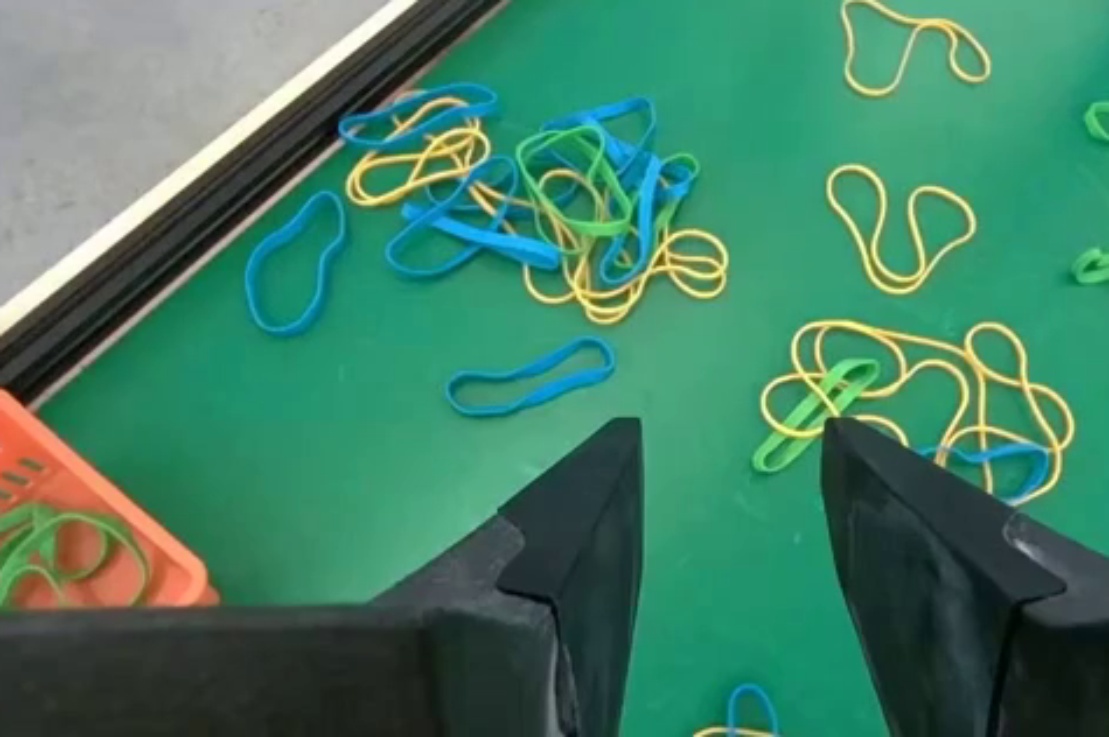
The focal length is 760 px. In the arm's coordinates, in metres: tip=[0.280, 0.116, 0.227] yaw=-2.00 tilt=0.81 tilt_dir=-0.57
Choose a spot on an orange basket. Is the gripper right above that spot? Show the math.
Orange basket: at (26, 514)
Going straight down, the gripper lands at: (610, 607)
Offset right in the image ≈ -0.228 m
Offset up in the image ≈ 0.030 m
Image right, in the arm's axes = (cos(yaw), sin(yaw)) = (cos(-2.00), sin(-2.00)) = (-0.416, -0.909)
Image up, in the arm's axes = (-sin(yaw), cos(yaw)) = (0.909, -0.416)
Move = offset right × image right + offset up × image up = -0.228 × (-0.416, -0.909) + 0.030 × (0.909, -0.416) = (0.122, 0.195) m
Target = tip + move = (0.280, 0.116) + (0.122, 0.195) = (0.402, 0.311) m
Length of the move = √(0.122² + 0.195²) = 0.230 m
Lined up (within 0.02 m)? 0.230 ≥ 0.02, so no
